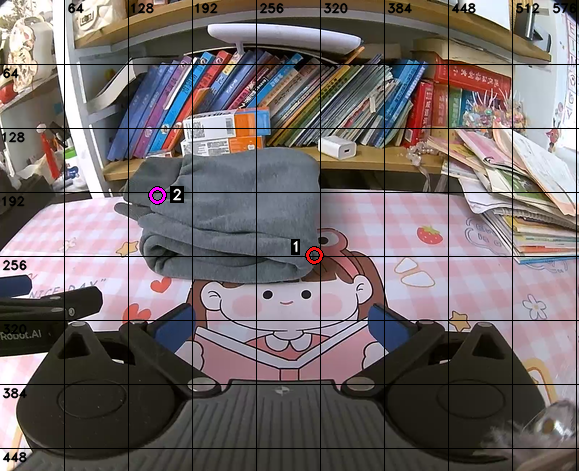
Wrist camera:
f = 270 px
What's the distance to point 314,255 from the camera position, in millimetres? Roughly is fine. 241 millimeters
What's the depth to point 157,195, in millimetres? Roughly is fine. 264 millimeters
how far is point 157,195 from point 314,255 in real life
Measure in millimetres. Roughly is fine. 173 millimeters
